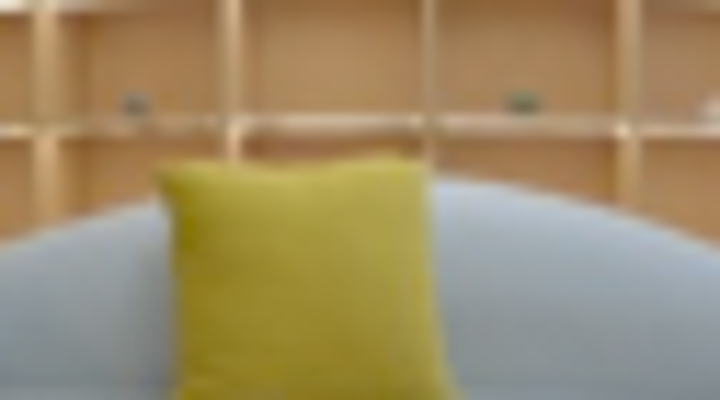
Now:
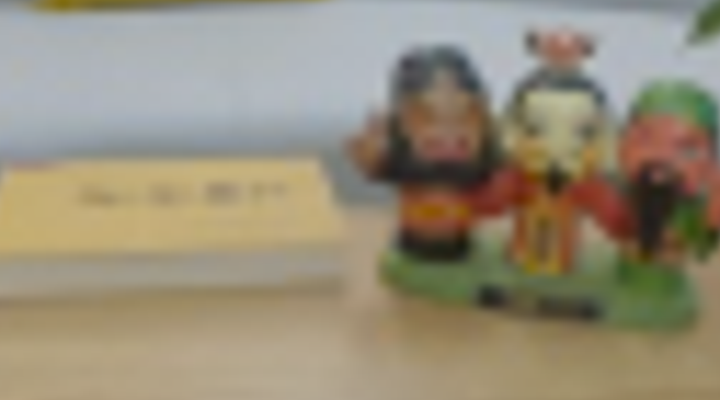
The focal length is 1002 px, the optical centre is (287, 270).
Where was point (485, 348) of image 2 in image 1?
out of view
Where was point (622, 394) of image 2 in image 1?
out of view
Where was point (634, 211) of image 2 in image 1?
out of view
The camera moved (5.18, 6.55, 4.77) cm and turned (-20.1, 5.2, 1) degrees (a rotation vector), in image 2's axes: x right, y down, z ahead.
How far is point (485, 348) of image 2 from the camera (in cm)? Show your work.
In image 1: out of view, so can't triangulate
Estimated depth ≈ 48.7 cm
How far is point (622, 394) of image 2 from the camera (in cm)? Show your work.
In image 1: out of view, so can't triangulate
Estimated depth ≈ 45.0 cm
